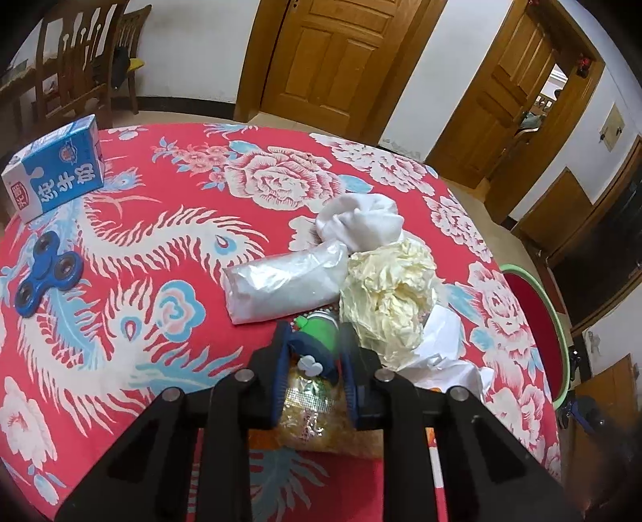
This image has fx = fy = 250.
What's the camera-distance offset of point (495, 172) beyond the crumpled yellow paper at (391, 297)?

1809 millimetres

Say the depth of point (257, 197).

195 millimetres

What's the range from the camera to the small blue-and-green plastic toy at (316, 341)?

105 millimetres

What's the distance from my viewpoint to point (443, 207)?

288 millimetres

